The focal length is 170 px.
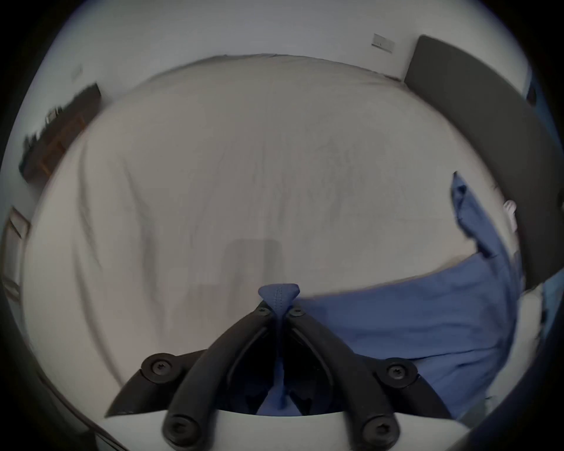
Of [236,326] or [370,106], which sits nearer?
[236,326]

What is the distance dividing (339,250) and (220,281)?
0.101 meters

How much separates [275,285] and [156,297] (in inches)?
3.99

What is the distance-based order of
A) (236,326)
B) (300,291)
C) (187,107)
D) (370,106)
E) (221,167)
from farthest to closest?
1. (370,106)
2. (187,107)
3. (221,167)
4. (300,291)
5. (236,326)

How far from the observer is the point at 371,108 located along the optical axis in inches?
11.64

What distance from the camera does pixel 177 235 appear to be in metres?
0.131

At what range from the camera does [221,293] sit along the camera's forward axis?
11.4 cm

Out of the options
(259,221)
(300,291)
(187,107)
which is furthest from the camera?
(187,107)

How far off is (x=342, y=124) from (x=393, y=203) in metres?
0.164

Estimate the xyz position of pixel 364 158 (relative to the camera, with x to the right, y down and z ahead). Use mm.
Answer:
(113, -93, 199)

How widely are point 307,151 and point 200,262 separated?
172 millimetres

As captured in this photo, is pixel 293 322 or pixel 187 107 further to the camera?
pixel 187 107

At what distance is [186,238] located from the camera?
0.131 metres

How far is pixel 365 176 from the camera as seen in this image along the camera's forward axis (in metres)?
0.183

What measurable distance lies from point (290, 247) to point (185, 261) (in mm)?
89

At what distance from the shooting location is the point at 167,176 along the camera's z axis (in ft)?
0.531

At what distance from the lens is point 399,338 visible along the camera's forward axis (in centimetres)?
11.0

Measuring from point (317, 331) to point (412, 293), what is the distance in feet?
0.419

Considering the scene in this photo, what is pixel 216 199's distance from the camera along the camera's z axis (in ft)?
0.498

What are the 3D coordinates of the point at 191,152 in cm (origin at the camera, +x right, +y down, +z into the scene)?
(-11.7, -9.5, 18.2)

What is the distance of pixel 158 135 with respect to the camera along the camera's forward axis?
205 millimetres

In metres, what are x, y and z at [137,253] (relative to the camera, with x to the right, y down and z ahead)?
(-0.137, 0.026, 0.118)

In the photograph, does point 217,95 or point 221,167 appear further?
point 217,95
